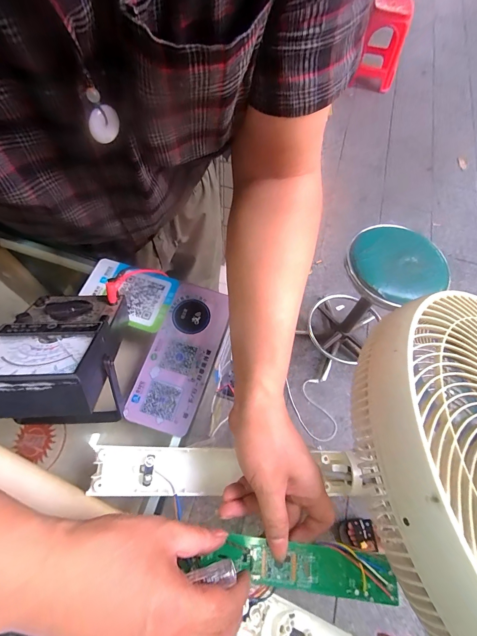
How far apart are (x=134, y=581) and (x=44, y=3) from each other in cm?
33.1

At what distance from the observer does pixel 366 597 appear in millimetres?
265

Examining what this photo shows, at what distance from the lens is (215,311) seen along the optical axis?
1.431ft

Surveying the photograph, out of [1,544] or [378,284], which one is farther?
[378,284]

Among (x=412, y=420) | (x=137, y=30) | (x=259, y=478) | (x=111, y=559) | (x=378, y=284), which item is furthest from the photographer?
(x=378, y=284)

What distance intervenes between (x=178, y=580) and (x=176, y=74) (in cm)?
32.7

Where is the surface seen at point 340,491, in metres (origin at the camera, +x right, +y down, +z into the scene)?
(0.119, 0.202, 0.360)

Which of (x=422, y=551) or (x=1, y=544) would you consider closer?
(x=1, y=544)

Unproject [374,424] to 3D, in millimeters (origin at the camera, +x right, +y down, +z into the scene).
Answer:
(115, 90, 260)

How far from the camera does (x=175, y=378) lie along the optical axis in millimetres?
395

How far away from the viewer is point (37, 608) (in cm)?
18.2

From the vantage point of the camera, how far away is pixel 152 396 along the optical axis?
0.384 meters

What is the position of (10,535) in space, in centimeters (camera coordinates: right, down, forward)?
(-14.1, 13.4, 19.1)

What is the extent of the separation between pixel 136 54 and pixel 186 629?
0.356 meters

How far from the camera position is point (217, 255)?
2.391ft

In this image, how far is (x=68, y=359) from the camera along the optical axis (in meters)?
0.292

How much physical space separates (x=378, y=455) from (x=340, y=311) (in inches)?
55.80

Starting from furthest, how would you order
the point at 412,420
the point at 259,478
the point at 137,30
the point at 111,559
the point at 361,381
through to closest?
the point at 361,381, the point at 259,478, the point at 412,420, the point at 111,559, the point at 137,30

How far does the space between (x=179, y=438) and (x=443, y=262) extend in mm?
1007

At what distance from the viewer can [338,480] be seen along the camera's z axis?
1.187ft

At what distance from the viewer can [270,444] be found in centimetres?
27.2

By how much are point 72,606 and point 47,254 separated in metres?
0.449
